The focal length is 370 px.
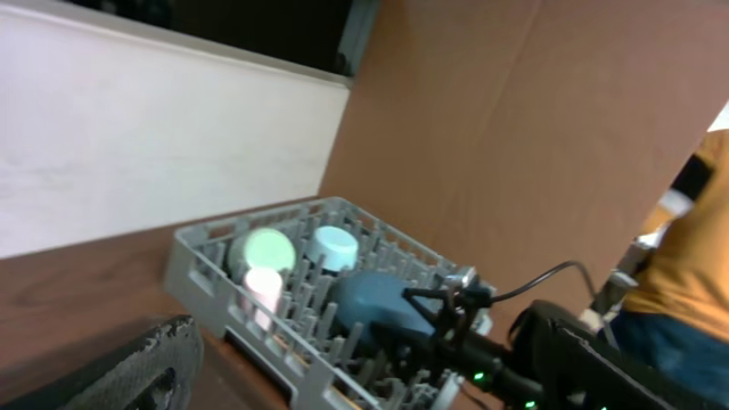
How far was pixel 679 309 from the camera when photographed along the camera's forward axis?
2.632 ft

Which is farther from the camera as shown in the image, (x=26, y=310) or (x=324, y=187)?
(x=324, y=187)

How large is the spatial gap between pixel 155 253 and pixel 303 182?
0.516 metres

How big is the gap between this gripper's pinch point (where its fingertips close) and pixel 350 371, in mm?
534

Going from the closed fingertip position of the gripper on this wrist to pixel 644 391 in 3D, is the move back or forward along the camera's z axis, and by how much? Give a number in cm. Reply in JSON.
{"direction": "back", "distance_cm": 3.6}

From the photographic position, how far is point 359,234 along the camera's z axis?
97.5cm

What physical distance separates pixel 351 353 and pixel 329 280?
14.1 centimetres

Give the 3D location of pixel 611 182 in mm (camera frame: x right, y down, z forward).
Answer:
(539, -52, 809)

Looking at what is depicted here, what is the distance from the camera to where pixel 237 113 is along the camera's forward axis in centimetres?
80.6

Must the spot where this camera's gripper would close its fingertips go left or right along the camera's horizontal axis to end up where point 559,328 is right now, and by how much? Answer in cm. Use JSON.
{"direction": "right", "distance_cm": 4.5}

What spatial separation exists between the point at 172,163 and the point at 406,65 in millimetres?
645

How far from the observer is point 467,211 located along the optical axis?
98.2cm

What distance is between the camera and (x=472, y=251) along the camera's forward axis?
99.0cm

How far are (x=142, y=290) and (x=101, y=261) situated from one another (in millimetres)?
101

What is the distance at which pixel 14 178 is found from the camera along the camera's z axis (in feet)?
1.741

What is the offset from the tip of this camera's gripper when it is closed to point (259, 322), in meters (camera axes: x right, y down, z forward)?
(-0.153, 0.133, 0.433)

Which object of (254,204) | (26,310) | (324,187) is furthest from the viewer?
(324,187)

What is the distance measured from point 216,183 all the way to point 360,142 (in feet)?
1.466

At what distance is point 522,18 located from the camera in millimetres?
855

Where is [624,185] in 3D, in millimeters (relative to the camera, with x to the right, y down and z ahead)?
(561, -47, 797)

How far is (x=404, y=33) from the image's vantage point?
1.006 meters

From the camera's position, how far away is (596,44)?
788mm

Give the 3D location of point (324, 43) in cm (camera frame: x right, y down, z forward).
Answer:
(-10.9, -41.3, 93.7)

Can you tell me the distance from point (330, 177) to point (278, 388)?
2.508 feet

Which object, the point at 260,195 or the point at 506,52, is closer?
the point at 506,52

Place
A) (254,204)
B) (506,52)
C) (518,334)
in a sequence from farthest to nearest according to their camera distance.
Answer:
(254,204) → (506,52) → (518,334)
